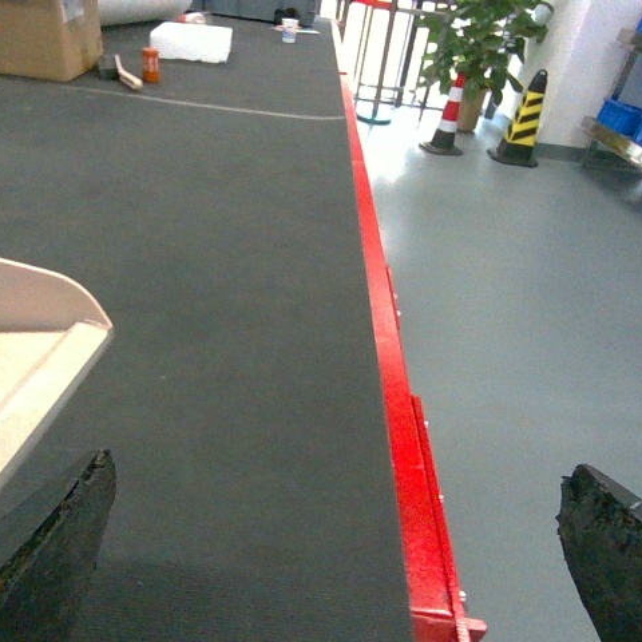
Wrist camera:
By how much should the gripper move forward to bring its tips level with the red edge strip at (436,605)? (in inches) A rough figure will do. 6 in
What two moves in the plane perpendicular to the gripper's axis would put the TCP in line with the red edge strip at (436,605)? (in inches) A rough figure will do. 4 in to the right, 11 in down
